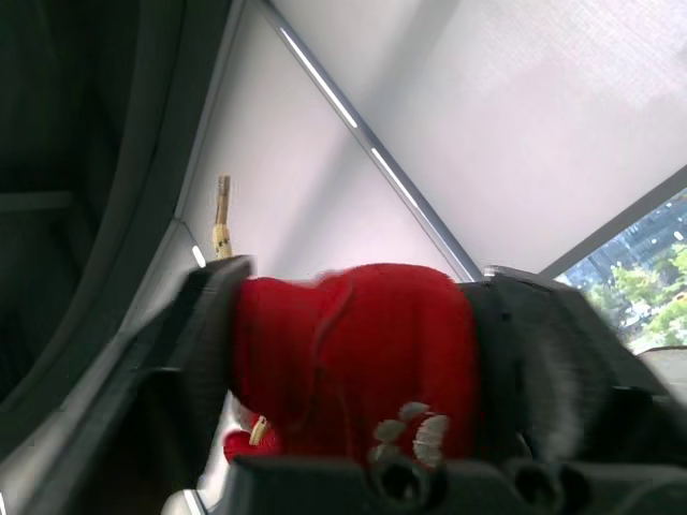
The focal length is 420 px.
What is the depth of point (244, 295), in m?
0.090
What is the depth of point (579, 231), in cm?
87.0
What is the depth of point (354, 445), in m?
0.079
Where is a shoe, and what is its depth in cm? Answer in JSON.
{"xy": [354, 353], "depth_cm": 8.0}
